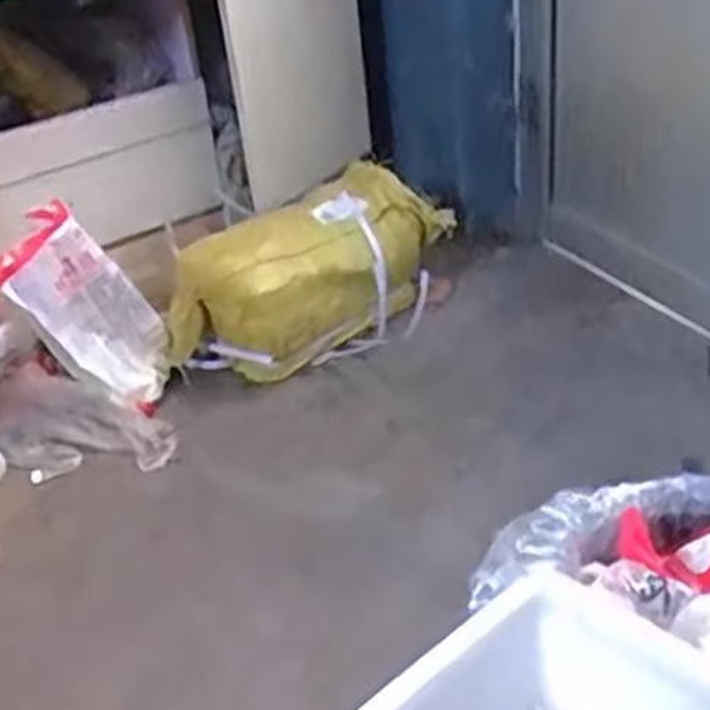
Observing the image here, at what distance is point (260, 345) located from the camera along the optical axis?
4.788ft

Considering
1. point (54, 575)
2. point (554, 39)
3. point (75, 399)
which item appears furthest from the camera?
point (554, 39)

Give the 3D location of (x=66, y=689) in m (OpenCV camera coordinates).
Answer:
(-0.347, 0.403, 1.215)

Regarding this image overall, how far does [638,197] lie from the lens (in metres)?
1.592

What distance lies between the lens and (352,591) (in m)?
1.300

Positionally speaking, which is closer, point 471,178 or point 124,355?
point 124,355

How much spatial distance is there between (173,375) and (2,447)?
275 millimetres

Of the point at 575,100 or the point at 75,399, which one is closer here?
the point at 75,399

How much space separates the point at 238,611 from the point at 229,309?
16.38 inches

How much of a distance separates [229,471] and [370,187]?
1.639 feet

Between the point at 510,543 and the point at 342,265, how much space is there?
75.8 centimetres

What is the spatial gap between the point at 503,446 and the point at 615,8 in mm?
646

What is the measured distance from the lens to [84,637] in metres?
1.236

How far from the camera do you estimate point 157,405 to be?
1.470 m

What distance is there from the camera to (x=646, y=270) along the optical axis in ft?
5.302

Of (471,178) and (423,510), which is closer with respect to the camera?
(423,510)

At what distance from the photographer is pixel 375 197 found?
5.050 feet

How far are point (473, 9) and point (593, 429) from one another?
0.669 metres

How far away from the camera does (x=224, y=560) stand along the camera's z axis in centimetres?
130.5

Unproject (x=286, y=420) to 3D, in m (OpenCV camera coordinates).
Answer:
(-0.095, 0.091, 1.423)

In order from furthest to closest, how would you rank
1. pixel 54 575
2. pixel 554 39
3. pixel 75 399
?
pixel 554 39 → pixel 75 399 → pixel 54 575

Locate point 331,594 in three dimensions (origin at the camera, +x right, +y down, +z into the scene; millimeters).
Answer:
(-30, 306, 1298)

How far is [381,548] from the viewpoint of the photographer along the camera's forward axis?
1.309 m
